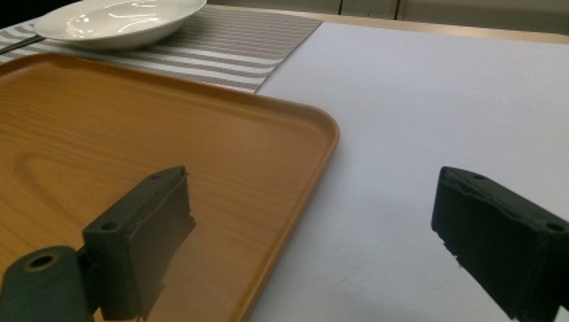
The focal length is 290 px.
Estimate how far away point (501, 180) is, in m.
0.184
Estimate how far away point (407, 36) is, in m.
0.346
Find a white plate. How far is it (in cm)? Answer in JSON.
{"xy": [108, 24], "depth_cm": 42.1}
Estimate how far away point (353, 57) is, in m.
0.315
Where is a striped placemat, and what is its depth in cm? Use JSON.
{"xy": [230, 46], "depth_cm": 35.1}
